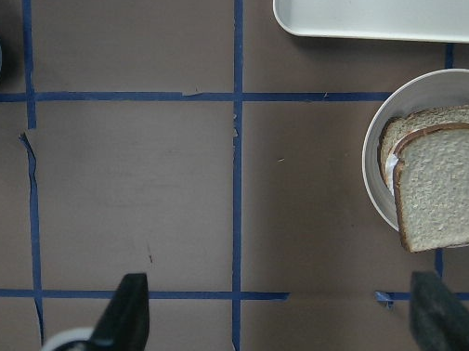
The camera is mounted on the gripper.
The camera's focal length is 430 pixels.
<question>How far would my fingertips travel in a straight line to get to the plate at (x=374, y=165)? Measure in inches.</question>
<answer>I'd put it at 14.4 in.</answer>
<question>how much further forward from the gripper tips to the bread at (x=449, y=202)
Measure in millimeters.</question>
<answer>296 mm from the fingertips.</answer>
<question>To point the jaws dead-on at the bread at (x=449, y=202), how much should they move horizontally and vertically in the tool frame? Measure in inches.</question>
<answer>In the gripper's frame, pointing the fingers straight at the bread at (x=449, y=202) calls for a shift of 8.2 in to the right and 2.1 in down.</answer>
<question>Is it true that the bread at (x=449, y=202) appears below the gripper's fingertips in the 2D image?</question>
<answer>No.</answer>
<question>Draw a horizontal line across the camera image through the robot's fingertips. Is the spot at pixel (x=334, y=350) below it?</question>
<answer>Yes.</answer>
